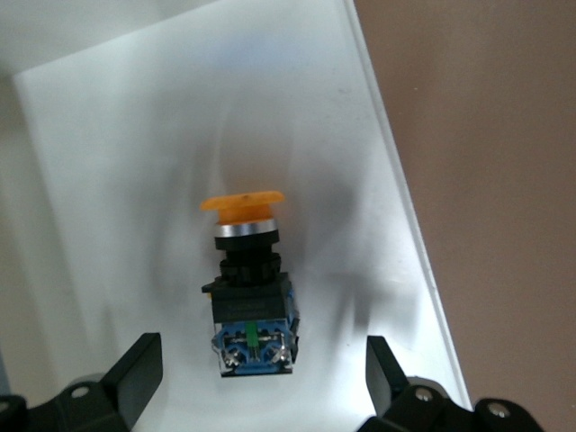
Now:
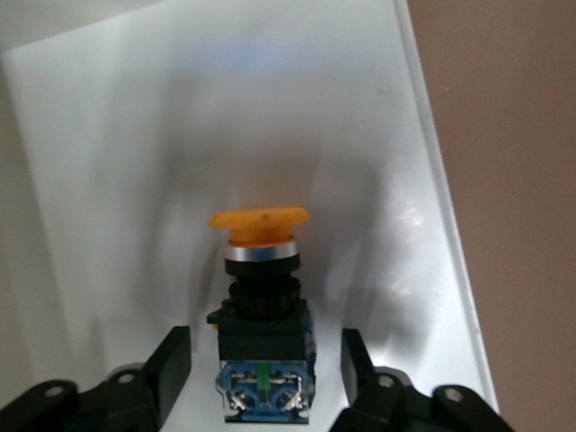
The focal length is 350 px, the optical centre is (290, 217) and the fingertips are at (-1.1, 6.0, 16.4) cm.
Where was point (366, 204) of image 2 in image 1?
[335, 189]
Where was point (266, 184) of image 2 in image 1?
[248, 174]
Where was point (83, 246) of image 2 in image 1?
[94, 240]
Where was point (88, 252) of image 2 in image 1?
[99, 245]
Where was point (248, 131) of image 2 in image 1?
[231, 130]
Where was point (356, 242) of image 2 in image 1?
[329, 223]
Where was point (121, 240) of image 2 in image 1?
[127, 232]
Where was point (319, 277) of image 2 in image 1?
[299, 255]
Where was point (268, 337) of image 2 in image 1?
[254, 301]
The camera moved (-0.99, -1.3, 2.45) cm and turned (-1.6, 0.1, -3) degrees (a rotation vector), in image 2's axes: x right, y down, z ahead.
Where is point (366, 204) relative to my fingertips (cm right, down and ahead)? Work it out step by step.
Same point in image 1: (335, 189)
Lens distortion: small
With the camera's turn undone = (335, 189) rotated by (1.6, -0.1, 3) degrees = (336, 182)
Parallax in x = 336 - 366 = -30 px
Pixels from centre = 336 - 290 = 46 px
Depth = (focal length * move right - pixels from centre * move ahead) / parallax = (350 * (-0.99) - 46 * 2.45) / (-30) = (-346.5 - 112.7) / (-30) = -459.2 / (-30) = 15.3 cm
Right of the camera = (x - centre x) * depth / focal length = (366 - 290) * 15.3 / 350 = 3.3 cm
Down from the camera = (y - centre y) * depth / focal length = (204 - 217) * 15.3 / 350 = -0.6 cm
From the fingertips = (right, down, depth) - fingertips = (3.3, -0.6, 15.3) - (-1.1, 6.0, 16.4) = (4.4, -6.6, -1.1) cm
Is that point where the fingertips would close? no
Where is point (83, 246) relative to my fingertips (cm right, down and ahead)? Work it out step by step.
Same point in image 1: (94, 240)
Lens distortion: small
With the camera's turn undone = (94, 240) rotated by (1.6, -0.1, 3) degrees = (93, 220)
Parallax in y = 220 - 246 = -26 px
Pixels from centre = 220 - 217 = 3 px
Depth = (focal length * move down - pixels from centre * move ahead) / parallax = (350 * (-1.3) - 3 * 2.45) / (-26) = (-455 - 7.35) / (-26) = -462.35 / (-26) = 17.8 cm
Right of the camera: about -10.7 cm
Down from the camera: about 1.5 cm
From the fingertips = (right, down, depth) - fingertips = (-10.7, 1.5, 17.8) - (-1.1, 6.0, 16.4) = (-9.6, -4.5, 1.4) cm
Is that point where the fingertips would close? no
